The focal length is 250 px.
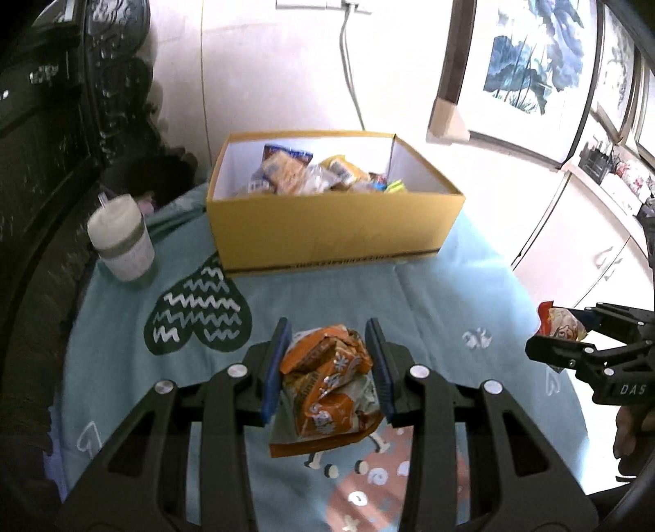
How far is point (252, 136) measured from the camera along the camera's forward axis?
39.5cm

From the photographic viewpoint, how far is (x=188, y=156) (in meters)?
0.375

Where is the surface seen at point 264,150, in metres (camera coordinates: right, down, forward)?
(-0.112, -0.199, 0.417)

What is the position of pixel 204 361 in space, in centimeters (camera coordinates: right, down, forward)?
(-13.4, 11.1, 23.7)

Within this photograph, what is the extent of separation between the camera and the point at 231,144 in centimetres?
39.3

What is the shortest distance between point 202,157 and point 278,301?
35.5 cm

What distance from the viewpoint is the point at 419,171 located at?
392 millimetres

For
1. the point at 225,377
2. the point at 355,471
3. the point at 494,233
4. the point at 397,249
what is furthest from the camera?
the point at 494,233

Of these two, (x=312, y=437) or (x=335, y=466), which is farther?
(x=335, y=466)

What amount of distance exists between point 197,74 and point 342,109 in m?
0.290

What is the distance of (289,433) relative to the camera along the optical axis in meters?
0.088

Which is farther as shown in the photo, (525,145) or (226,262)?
(525,145)

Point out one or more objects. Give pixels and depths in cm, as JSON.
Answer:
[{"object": "crumpled orange snack packet", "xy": [328, 377], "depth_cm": 8.5}, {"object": "white lidded cup", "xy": [123, 242], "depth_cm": 23.0}, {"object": "light-blue cloth", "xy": [430, 295], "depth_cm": 32.9}, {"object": "open yellow cardboard box", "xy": [328, 229], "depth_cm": 29.4}]

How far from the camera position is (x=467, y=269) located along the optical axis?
1.205ft

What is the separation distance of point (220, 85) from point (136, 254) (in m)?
0.327

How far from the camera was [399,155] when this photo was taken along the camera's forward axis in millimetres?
445

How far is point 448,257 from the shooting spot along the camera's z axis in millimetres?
384

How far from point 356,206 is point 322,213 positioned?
0.039 meters
